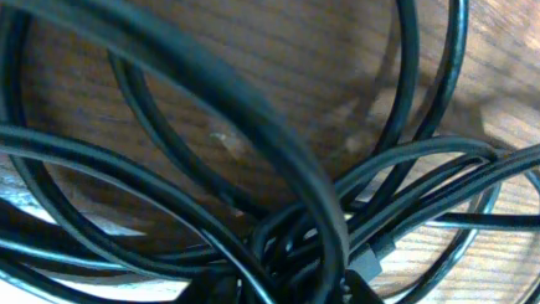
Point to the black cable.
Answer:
(288, 225)

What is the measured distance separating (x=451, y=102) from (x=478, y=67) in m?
0.013

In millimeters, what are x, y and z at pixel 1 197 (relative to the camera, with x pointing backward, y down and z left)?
(-81, 9, 53)

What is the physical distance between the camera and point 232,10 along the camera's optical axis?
3.38 inches

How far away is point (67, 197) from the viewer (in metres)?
0.086

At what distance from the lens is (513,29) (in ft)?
0.402

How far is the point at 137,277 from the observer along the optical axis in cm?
9.9

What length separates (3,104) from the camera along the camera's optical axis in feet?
0.236

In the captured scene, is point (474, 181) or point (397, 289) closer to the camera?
point (474, 181)

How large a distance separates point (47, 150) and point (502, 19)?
12.5cm

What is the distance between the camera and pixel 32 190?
78mm

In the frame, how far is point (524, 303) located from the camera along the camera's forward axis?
19.5cm

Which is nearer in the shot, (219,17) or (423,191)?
(219,17)

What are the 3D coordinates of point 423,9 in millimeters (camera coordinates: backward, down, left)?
(-106, -38, -41)

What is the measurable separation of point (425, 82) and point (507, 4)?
0.114 ft

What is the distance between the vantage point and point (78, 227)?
0.083 m

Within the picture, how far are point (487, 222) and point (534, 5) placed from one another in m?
0.069

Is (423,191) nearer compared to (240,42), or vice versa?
(240,42)
